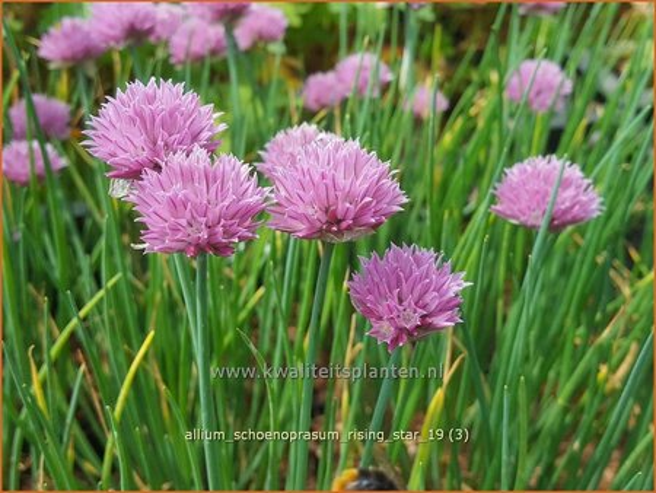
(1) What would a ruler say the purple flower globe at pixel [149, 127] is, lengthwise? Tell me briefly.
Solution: It's 1.3 in long.
